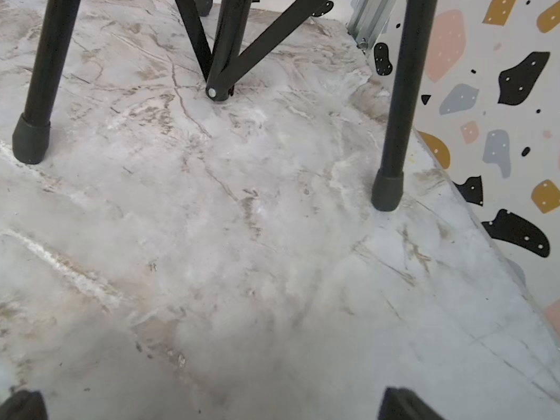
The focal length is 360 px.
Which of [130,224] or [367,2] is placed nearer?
[130,224]

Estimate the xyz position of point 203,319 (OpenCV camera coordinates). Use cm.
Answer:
(-3.8, 4.9, 16.8)

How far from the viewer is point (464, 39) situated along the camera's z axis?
0.367 metres

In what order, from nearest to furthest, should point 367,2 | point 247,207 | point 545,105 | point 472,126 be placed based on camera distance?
point 247,207 < point 545,105 < point 472,126 < point 367,2

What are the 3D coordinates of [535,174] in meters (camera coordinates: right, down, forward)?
(0.193, -0.026, 0.317)

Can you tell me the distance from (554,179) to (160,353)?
1.009 feet

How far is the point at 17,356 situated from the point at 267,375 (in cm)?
10.7

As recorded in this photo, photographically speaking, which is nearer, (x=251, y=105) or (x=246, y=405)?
(x=246, y=405)

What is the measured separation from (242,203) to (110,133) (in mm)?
96

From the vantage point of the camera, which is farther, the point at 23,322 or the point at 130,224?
the point at 130,224

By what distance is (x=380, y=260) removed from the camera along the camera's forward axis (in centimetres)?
22.9

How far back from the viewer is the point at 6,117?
0.195 m

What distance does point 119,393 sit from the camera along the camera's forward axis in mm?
137

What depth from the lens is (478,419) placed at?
0.190 metres

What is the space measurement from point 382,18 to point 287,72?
0.615 ft

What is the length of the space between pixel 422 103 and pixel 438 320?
0.257 m

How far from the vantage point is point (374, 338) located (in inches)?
7.71

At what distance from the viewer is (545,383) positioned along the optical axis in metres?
0.216

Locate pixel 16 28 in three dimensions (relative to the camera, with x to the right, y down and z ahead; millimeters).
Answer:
(-209, -135, 247)

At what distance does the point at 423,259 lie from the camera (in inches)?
9.51

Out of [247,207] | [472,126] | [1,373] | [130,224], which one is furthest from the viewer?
[472,126]

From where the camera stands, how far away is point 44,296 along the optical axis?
14.7cm

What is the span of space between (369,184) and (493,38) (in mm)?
187
